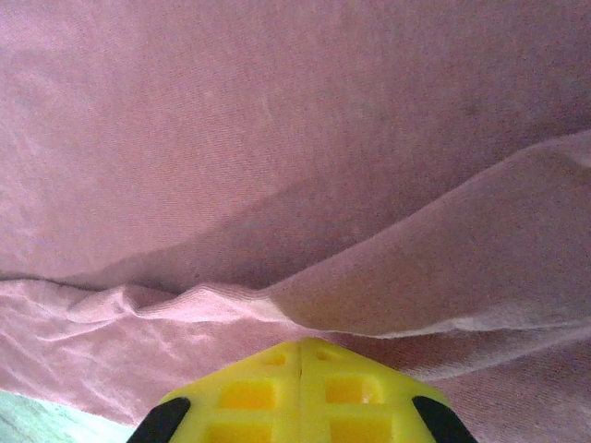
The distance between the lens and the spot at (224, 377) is 72 millimeters.
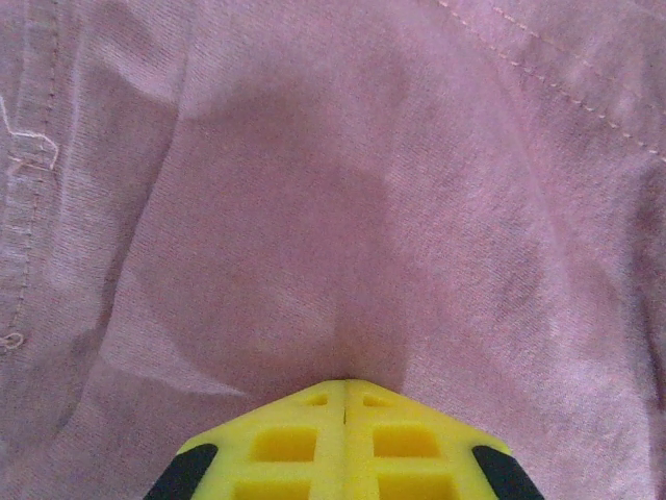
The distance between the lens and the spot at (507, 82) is 85 millimeters.
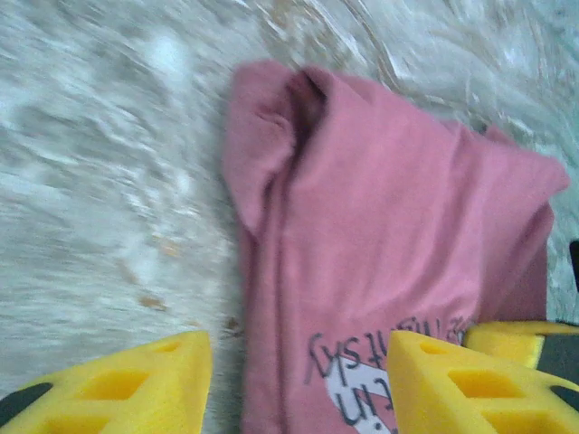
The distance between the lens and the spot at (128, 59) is 124 millimeters.
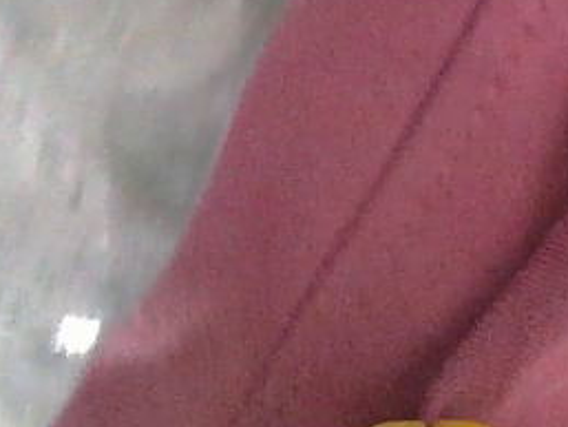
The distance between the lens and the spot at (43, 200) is 95 millimeters.
